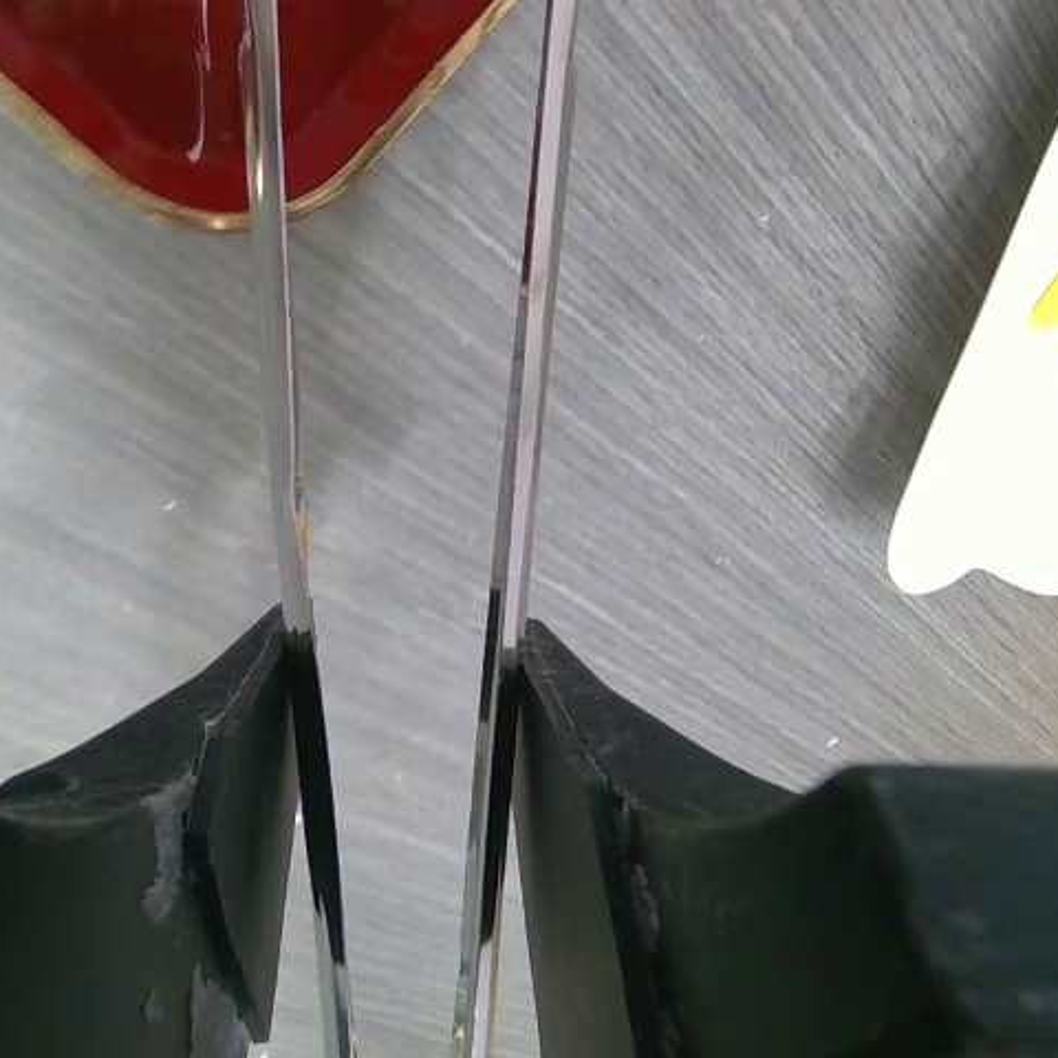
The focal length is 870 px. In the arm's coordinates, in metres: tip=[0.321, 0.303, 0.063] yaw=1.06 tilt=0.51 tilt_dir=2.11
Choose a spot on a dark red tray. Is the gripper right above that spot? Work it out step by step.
Dark red tray: at (126, 82)
Going straight down, the gripper lands at: (352, 525)
Gap right in the image ≈ -0.037 m
Gap up in the image ≈ 0.086 m
Image right, in the arm's axes = (cos(yaw), sin(yaw)) = (cos(1.06), sin(1.06)) = (0.489, 0.872)
Image up, in the arm's axes = (-sin(yaw), cos(yaw)) = (-0.872, 0.489)
Move = gap right × image right + gap up × image up = -0.037 × (0.489, 0.872) + 0.086 × (-0.872, 0.489) = (-0.093, 0.010) m
Target = tip + move = (0.321, 0.303) + (-0.093, 0.010) = (0.228, 0.313) m
Distance to move = √((-0.093)² + 0.010²) = 0.094 m
Lined up (within 0.02 m)? 0.094 ≥ 0.02, so no
